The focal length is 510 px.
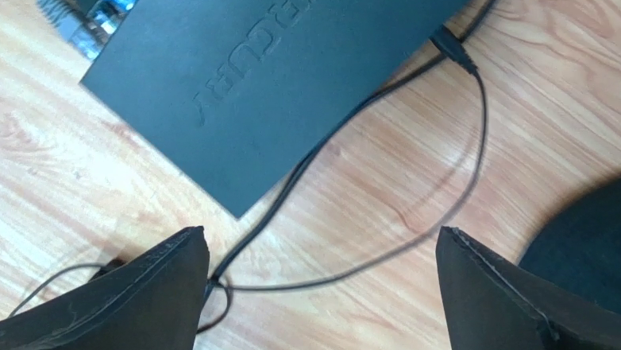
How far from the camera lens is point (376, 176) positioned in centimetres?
26.2

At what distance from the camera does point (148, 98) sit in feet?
0.779

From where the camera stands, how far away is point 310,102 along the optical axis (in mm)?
225

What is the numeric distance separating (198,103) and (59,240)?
149 millimetres

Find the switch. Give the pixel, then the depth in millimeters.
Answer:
(286, 37), 215 millimeters

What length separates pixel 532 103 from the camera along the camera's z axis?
0.768 feet

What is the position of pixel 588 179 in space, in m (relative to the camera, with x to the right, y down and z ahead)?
(0.135, 0.002, 0.244)

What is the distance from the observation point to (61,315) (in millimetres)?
86

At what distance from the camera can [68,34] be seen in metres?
0.240

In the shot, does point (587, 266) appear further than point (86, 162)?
No

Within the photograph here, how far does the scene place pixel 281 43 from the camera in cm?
21.6

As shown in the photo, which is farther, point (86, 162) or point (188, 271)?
point (86, 162)

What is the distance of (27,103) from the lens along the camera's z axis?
0.911 ft

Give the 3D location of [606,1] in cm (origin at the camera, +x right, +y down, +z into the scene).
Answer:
(12.5, -7.3, 21.1)

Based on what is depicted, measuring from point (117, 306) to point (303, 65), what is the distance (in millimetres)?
150

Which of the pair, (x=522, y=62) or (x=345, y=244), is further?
(x=345, y=244)

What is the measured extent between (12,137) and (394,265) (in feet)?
0.738

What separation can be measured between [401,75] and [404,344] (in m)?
0.162
